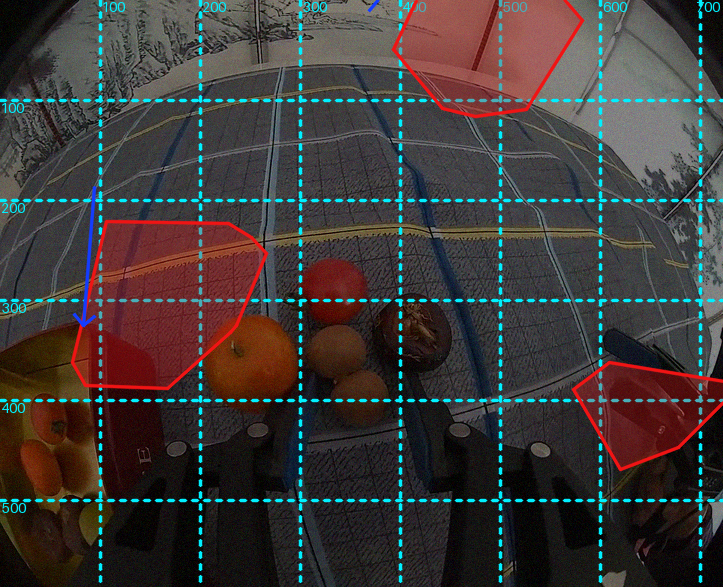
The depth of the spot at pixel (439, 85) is 29 centimetres.
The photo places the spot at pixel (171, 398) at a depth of 11 centimetres.
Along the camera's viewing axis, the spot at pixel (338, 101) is 23 centimetres out.
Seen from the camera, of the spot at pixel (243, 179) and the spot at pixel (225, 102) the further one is the spot at pixel (225, 102).
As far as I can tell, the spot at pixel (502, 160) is 22 centimetres from the camera.
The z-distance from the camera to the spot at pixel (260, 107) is 22 centimetres.
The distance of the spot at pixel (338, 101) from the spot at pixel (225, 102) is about 14 centimetres.
